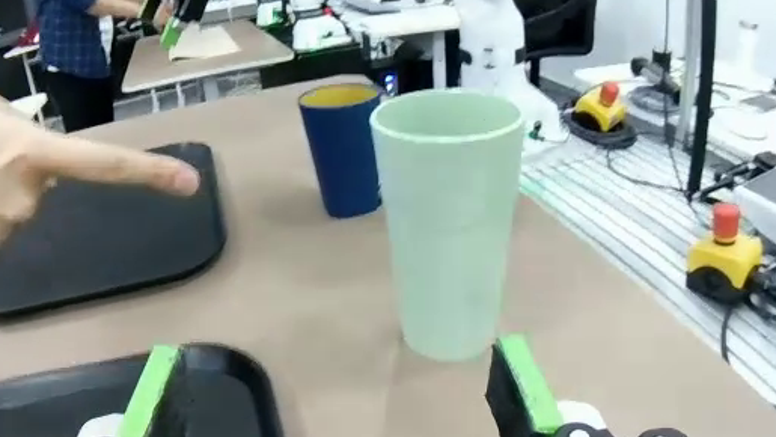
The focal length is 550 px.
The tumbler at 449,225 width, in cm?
7.3 cm
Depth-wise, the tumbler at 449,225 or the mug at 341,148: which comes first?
the tumbler
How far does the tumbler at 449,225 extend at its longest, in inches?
6.9 in
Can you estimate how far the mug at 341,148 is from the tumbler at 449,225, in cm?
22.4 cm
